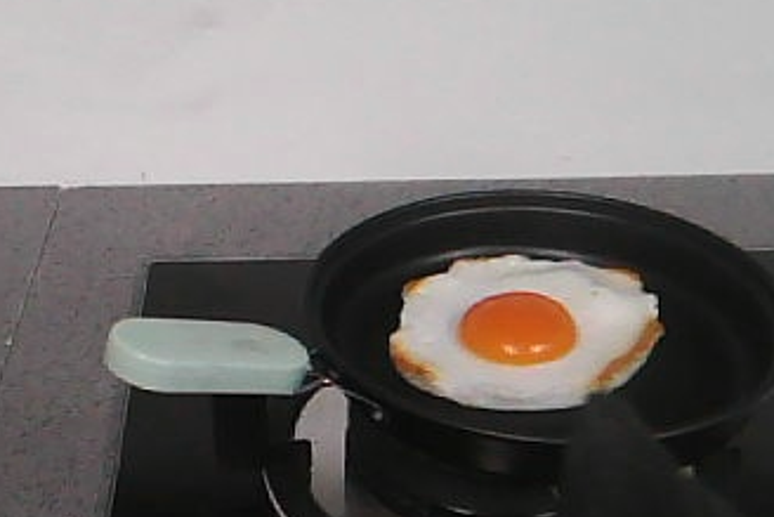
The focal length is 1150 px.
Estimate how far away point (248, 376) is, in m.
0.283
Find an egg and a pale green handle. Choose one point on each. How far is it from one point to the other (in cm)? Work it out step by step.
Egg: pixel (499, 334), depth ≈ 40.8 cm
Pale green handle: pixel (189, 357), depth ≈ 27.4 cm
Gap across the image ≈ 10.2 cm
Depth gap = 40.8 − 27.4 = 13.4 cm
Straight-line distance = √(gap across the image² + depth gap²) = √(10.2² + 13.4²) = 16.8 cm
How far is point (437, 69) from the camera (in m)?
0.666
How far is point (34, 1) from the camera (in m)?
0.646
